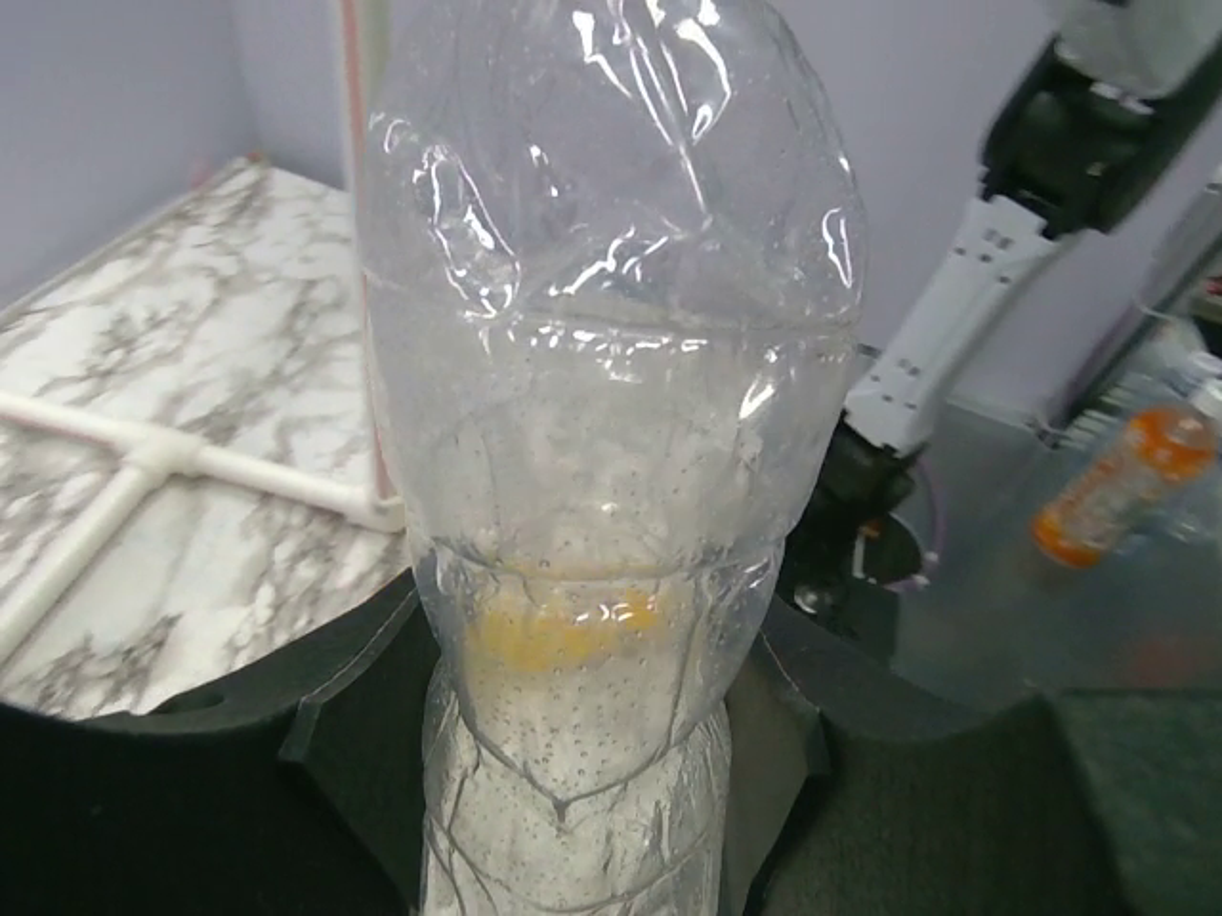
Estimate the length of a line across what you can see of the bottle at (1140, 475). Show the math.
Actual span ~ 6.1 cm
Edges: (1111, 446), (1164, 498)
Apparent span = sqrt((1164 - 1111)**2 + (498 - 446)**2) = 74 px
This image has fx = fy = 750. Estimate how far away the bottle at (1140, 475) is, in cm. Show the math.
Distance from the camera = focal length * actual span / apparent span = 750 * 6.1 / 74 = 61.8 cm
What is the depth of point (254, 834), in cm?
6.1
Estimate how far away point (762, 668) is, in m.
0.09
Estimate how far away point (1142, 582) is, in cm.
74.7
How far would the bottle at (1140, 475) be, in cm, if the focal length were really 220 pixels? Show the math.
Distance from the camera = focal length * actual span / apparent span = 220 * 6.1 / 74 = 18.1 cm
